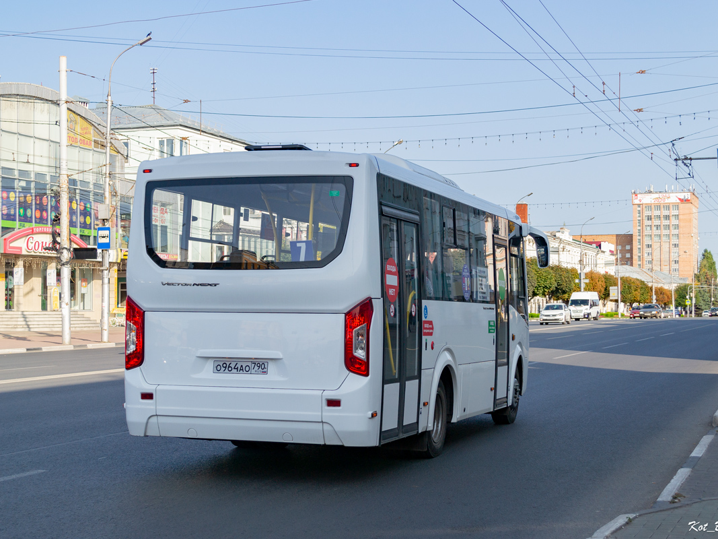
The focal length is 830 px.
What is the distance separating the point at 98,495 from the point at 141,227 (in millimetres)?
2306

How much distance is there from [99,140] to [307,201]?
43.9 m

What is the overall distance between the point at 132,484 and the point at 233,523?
1.61 metres

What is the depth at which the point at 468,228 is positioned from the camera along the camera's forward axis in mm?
9437

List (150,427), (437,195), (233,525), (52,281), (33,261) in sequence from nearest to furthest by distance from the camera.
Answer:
(233,525) → (150,427) → (437,195) → (52,281) → (33,261)

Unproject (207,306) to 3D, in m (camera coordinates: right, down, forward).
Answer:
(-1.27, 0.31, 6.96)

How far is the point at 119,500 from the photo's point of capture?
6.38 metres

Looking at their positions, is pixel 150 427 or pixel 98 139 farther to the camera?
pixel 98 139

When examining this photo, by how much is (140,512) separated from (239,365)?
55.9 inches

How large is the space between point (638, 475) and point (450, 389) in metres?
2.01

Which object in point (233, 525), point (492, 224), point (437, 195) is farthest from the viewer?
point (492, 224)

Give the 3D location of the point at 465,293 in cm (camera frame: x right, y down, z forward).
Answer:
(116, 26, 912)

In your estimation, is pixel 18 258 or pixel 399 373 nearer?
pixel 399 373

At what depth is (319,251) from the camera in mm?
6835

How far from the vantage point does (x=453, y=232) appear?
8878 mm

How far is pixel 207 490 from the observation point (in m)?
6.77

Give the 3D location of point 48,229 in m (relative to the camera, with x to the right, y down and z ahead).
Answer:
(-16.03, -2.07, 42.54)

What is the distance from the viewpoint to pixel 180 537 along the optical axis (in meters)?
5.37

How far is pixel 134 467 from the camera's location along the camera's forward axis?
25.2 ft

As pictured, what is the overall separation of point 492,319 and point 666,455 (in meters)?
2.44

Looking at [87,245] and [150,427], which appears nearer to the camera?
[150,427]

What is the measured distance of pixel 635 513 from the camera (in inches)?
242

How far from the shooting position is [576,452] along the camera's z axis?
29.6ft
